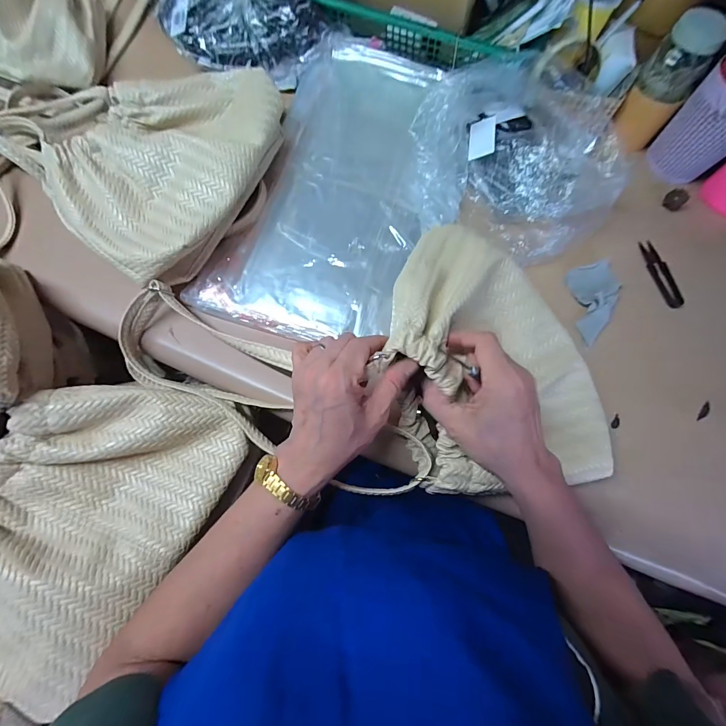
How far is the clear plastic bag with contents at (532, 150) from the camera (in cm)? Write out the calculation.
Edges: (413, 164), (628, 165)
Real span ≈ 27.5 cm
Apparent span = √((628 − 413)² + (165 − 164)²) = 215 px
Focal length ≈ 350 px
Depth = focal length × real span / apparent span = 350 × 27.5 / 215 = 44.8 cm
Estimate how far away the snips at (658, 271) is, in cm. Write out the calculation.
Edges: (644, 242), (677, 308)
Real span ≈ 9.8 cm
Apparent span = √((677 − 644)² + (308 − 242)²) = 74 px
Depth = focal length × real span / apparent span = 350 × 9.8 / 74 = 46.4 cm
